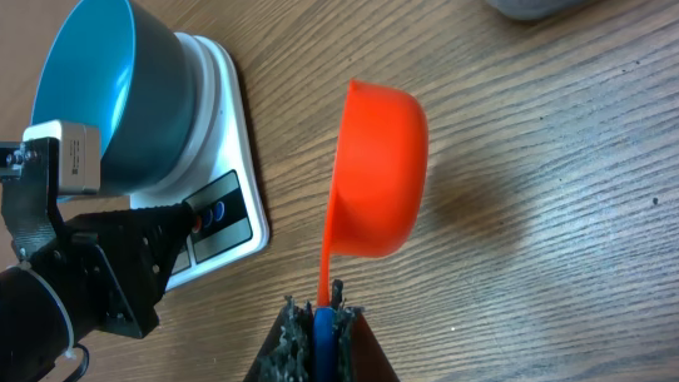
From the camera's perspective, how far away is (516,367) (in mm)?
202

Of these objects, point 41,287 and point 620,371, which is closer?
point 620,371

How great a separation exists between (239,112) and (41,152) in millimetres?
142

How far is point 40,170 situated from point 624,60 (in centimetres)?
30.4

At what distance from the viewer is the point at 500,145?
221mm

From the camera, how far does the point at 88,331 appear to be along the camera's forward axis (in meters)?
0.234

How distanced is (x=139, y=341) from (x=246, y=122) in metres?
0.230

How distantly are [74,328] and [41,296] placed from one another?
0.085 ft

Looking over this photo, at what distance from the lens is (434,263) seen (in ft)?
0.762

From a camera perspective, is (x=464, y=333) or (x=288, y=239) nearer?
(x=464, y=333)

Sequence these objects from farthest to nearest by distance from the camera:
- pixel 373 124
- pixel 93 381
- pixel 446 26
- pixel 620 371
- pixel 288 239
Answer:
pixel 93 381 → pixel 288 239 → pixel 446 26 → pixel 620 371 → pixel 373 124

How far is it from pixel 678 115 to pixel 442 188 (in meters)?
0.111

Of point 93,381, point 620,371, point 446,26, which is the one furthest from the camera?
point 93,381

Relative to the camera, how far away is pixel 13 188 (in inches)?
8.97

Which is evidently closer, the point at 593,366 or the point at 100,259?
the point at 593,366

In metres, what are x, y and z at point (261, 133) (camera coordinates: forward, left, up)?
(0.327, 0.063, 0.047)

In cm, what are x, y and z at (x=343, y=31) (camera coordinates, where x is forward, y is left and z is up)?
(29.4, -0.3, 11.7)

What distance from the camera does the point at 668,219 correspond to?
0.580 feet

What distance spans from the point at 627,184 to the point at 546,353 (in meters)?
0.087

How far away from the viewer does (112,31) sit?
0.343 metres

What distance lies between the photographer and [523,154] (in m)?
0.214

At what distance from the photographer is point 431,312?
0.752 ft

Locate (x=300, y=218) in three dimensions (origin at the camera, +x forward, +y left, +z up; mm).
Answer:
(293, 28, -19)
